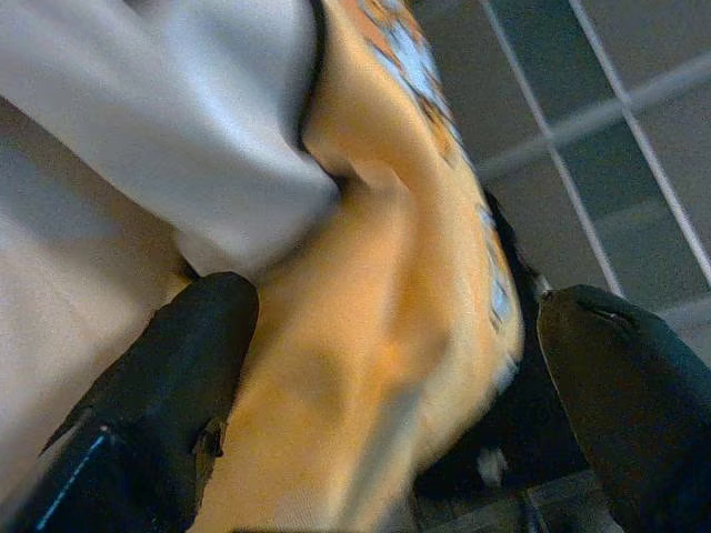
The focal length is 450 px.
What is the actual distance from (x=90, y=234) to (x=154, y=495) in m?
0.061

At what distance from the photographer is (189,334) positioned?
0.240 ft

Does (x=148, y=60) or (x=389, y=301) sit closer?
(x=148, y=60)

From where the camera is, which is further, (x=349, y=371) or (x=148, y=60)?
(x=349, y=371)

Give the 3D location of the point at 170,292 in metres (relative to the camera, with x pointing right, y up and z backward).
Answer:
(-0.047, -0.006, -0.111)

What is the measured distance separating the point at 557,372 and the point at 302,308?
0.057 meters

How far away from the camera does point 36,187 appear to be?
0.089 metres

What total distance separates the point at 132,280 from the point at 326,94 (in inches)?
2.45

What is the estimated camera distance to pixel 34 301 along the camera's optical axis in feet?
0.293

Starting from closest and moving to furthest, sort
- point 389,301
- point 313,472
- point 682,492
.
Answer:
point 682,492 → point 313,472 → point 389,301

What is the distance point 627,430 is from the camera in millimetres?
72

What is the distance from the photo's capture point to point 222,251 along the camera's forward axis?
0.347ft

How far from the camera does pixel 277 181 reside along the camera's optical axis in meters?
0.097

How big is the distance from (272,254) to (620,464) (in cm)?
8.1

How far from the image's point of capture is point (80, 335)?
0.309 ft

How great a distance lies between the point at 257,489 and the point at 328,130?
7.9 centimetres

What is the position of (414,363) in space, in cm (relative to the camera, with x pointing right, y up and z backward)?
(1.4, -2.5, -11.5)

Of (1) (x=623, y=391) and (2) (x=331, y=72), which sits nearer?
(1) (x=623, y=391)

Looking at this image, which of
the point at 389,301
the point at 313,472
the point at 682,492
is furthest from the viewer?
the point at 389,301

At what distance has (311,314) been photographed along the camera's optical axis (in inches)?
3.89

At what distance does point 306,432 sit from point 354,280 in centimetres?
3.5

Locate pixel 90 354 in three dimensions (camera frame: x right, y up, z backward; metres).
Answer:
(-0.057, -0.018, -0.094)

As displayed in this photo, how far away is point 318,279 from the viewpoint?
105 mm
